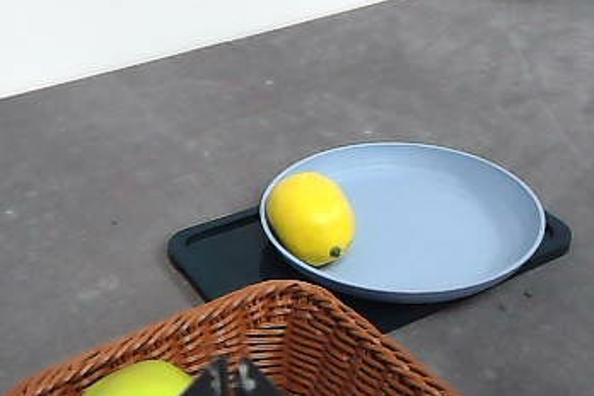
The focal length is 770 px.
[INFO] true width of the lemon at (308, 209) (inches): 2.1
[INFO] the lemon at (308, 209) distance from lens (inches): 21.0
